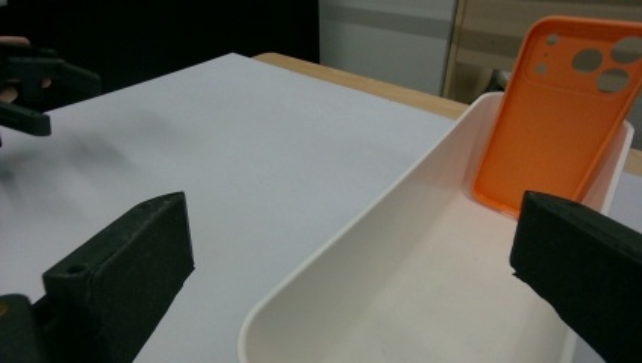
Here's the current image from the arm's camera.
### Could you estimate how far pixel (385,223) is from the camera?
0.20 metres

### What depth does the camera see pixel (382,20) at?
1.50 metres

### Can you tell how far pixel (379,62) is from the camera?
1.63 metres

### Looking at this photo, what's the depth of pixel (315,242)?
0.28 metres

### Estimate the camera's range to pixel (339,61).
1.77 metres

